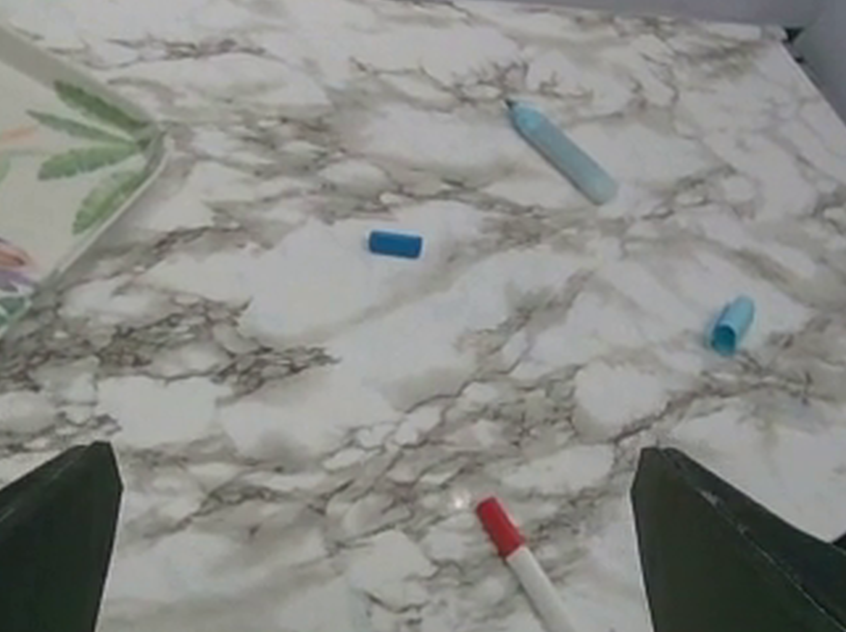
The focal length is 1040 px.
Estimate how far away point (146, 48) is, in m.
0.65
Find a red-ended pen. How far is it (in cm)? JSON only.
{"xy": [552, 612], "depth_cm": 49.8}
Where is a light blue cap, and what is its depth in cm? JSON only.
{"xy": [728, 322], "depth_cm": 65.6}
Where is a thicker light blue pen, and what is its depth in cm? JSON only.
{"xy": [562, 151], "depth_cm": 72.5}
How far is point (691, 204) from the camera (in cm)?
75.4
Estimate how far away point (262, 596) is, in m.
0.46
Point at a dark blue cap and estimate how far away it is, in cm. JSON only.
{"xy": [396, 243], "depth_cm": 61.5}
